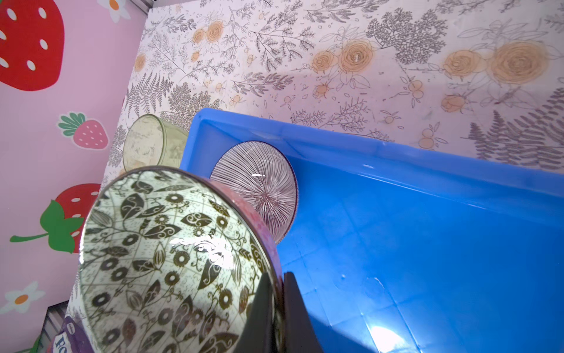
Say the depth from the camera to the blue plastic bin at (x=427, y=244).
19.0 cm.

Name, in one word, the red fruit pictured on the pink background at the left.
Strawberry

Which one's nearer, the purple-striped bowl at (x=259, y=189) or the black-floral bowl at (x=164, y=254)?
The black-floral bowl.

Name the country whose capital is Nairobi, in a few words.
Kenya

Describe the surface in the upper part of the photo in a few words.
Pale cloth with flowers and ferns

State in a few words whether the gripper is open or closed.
Closed on a rim

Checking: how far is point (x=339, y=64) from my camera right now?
25.7 cm.

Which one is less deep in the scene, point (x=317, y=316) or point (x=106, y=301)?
Point (x=106, y=301).

